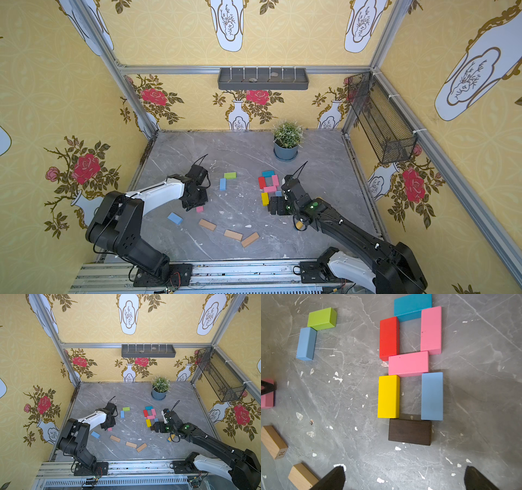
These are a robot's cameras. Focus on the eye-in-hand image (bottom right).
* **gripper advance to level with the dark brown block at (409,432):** 7.4 centimeters.
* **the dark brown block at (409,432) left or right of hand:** Right.
